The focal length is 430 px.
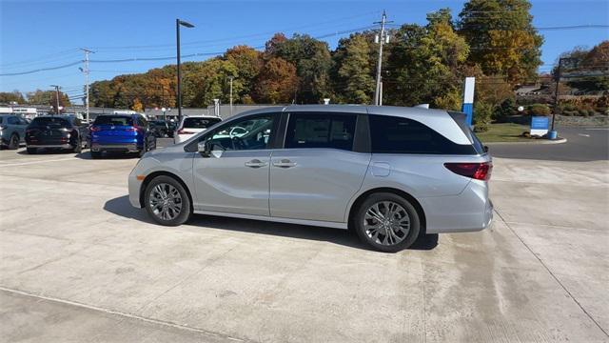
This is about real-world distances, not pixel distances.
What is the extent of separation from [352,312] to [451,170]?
2107mm

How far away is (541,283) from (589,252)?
1.70 meters

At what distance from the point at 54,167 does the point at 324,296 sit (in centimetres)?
1118

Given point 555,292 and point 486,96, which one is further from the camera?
point 486,96

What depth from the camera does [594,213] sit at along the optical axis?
311 inches

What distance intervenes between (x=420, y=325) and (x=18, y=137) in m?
20.7

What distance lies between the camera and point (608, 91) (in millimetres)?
71125

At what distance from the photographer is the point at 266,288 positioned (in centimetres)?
410

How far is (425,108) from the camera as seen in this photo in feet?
18.0

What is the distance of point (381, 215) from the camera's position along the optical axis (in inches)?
201

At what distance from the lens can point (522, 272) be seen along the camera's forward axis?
4.73 m

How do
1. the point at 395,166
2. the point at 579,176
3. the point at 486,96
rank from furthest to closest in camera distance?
the point at 486,96, the point at 579,176, the point at 395,166

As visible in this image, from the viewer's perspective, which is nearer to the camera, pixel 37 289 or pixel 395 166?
pixel 37 289

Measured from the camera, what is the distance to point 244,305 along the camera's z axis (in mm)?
3746

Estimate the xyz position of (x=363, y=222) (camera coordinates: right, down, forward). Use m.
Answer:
(0.70, 0.61, 5.17)

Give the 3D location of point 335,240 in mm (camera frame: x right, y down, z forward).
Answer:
(403, 898, 5605)

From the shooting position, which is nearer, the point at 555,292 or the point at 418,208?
the point at 555,292

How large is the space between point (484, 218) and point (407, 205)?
88 cm

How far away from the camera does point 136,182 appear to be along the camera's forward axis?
6219 mm

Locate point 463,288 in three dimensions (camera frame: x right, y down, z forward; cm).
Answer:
(157, 115, 425)

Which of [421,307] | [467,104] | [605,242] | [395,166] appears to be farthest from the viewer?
[467,104]

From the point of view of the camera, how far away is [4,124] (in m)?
18.5

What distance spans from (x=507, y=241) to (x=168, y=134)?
121ft
